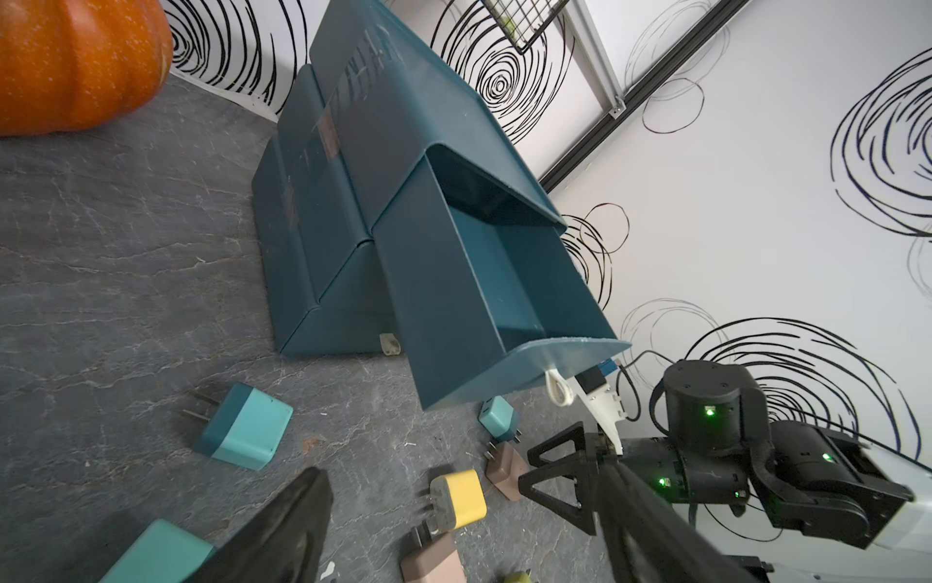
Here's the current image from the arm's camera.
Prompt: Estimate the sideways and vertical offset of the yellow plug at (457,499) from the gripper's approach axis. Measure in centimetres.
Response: left by 0.4 and down by 20.3

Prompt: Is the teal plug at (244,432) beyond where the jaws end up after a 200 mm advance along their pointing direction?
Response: No.

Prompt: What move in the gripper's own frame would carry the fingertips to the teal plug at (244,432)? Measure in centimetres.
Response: left by 14.4, down by 8.4 and forward by 9.1

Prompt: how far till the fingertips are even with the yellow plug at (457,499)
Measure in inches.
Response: 4.9

